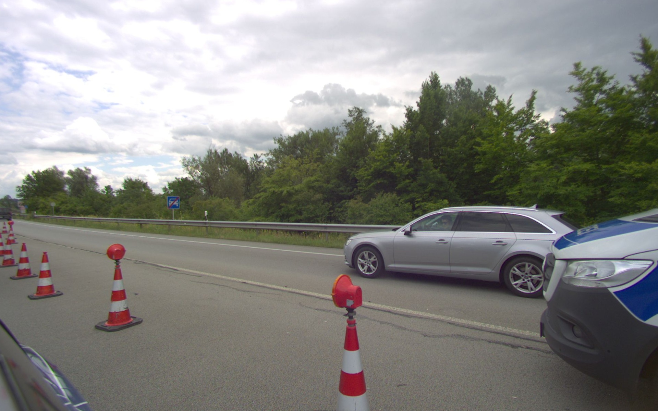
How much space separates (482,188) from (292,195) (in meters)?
10.4

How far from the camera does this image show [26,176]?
70.8 m

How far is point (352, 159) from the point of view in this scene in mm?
20408

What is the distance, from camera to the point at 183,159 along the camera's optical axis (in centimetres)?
5003

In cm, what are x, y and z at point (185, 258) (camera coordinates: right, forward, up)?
(-416, 1033, -158)

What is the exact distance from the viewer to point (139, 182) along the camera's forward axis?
6264 centimetres

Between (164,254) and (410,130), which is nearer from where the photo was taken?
(164,254)

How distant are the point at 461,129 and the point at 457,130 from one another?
24 centimetres

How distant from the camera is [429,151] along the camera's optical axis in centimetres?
1843

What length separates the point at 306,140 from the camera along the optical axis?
258ft

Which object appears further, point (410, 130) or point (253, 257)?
point (410, 130)

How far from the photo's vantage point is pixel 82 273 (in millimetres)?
8055

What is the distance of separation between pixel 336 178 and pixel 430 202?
7.06m

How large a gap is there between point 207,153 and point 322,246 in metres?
44.2

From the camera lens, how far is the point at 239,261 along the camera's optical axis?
9.42 metres

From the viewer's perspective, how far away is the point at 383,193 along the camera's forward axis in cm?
1631

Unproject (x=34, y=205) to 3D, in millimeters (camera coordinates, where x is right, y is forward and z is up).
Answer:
(-55835, 66055, -252)

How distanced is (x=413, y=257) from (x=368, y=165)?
13.4 meters

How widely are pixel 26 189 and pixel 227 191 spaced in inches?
1982

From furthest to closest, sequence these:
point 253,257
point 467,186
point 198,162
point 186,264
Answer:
point 198,162 → point 467,186 → point 253,257 → point 186,264

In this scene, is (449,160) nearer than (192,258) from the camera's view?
No

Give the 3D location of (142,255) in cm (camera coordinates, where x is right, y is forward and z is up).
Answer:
(-590, 1112, -162)

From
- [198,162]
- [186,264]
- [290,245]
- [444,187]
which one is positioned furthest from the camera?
[198,162]
